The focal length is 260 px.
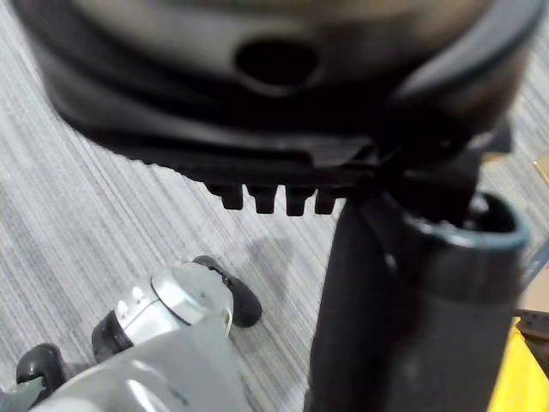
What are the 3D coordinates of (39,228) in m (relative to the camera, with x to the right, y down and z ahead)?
(-0.512, 0.018, 0.529)

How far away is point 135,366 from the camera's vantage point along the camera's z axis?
5.64 inches

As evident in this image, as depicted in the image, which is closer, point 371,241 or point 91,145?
point 371,241

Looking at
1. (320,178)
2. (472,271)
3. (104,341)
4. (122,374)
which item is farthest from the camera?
(104,341)

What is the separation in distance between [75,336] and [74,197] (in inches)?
11.20

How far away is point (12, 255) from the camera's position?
517mm

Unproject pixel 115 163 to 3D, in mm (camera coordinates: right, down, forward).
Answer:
(-366, -121, 550)

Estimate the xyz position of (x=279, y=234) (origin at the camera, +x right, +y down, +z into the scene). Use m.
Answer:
(-0.014, 0.032, 0.561)

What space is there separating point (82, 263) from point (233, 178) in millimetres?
627

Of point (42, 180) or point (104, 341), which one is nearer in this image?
point (104, 341)

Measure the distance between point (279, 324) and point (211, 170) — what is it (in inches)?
20.98

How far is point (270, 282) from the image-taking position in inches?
21.60

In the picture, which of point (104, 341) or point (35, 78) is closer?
point (104, 341)

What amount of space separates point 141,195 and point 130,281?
183 millimetres

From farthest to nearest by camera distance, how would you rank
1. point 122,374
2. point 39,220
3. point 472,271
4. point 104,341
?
point 39,220 > point 104,341 > point 122,374 > point 472,271

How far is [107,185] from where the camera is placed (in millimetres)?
549

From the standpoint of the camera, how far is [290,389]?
53.3 centimetres

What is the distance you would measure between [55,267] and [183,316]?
1.606 ft

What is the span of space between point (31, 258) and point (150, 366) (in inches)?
22.86

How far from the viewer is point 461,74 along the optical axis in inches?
1.75

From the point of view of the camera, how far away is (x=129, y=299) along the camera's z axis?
23.2 centimetres

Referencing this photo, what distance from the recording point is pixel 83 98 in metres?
0.05

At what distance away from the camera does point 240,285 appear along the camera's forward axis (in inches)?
19.72
